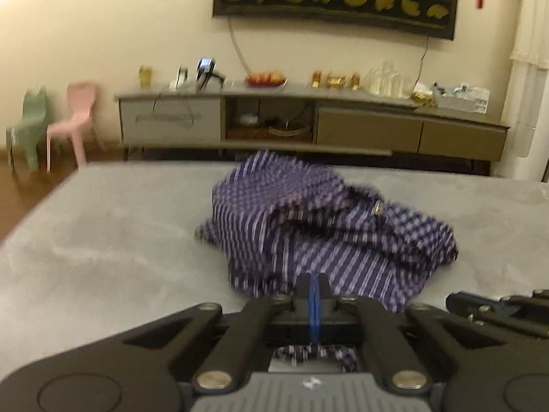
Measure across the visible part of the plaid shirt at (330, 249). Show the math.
Actual size: about 28.3 cm
Edge pixels: (212, 202), (423, 286)
Size in pixels = sqrt((423 - 212)^2 + (286 - 202)^2) = 227 px
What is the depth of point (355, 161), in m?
1.913
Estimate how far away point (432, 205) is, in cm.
62.8
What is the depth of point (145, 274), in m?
0.395
